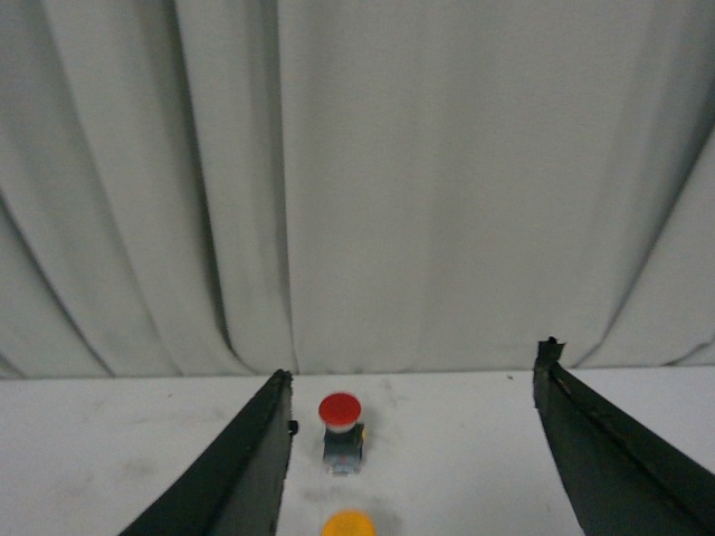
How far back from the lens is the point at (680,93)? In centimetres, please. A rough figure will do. 34 cm
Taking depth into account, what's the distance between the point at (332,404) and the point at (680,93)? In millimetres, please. 377 mm
